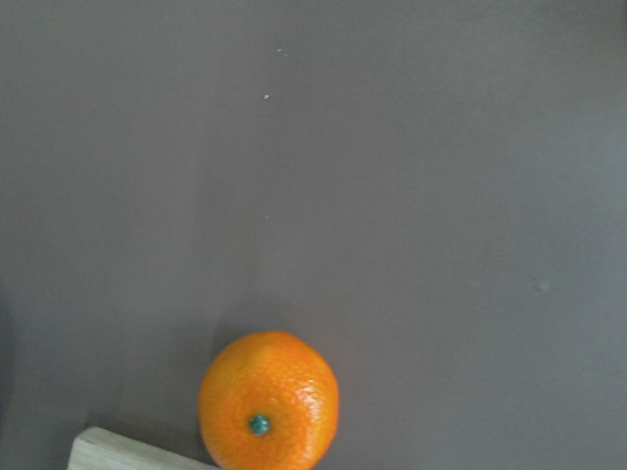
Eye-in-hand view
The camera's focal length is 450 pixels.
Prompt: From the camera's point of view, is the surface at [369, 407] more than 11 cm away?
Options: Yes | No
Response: Yes

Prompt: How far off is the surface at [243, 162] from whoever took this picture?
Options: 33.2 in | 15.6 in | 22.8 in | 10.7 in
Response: 10.7 in

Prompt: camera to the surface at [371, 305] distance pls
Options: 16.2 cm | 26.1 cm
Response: 26.1 cm

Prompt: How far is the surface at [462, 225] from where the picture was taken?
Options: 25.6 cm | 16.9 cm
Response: 25.6 cm

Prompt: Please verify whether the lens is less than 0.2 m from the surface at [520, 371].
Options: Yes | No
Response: No

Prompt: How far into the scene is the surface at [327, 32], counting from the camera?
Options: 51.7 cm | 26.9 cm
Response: 26.9 cm

